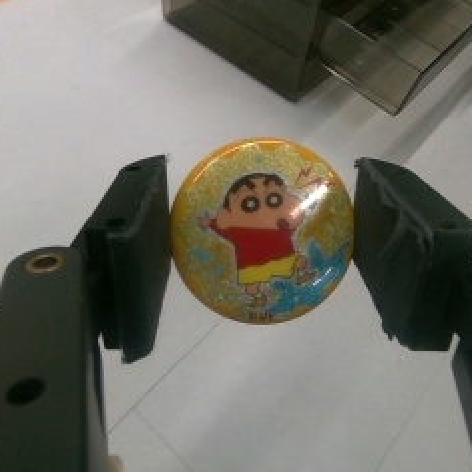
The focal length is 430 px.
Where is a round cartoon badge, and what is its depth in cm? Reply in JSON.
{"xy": [263, 210], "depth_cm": 9.0}
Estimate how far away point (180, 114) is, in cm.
28.5
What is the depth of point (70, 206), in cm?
24.0
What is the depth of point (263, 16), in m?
0.268
